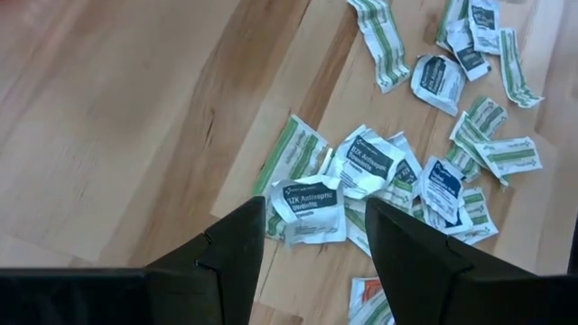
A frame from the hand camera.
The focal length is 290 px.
Find which of the long green-striped strip at (287, 132) and the white sachet at (438, 79) is closer to the robot's fingertips. -> the long green-striped strip
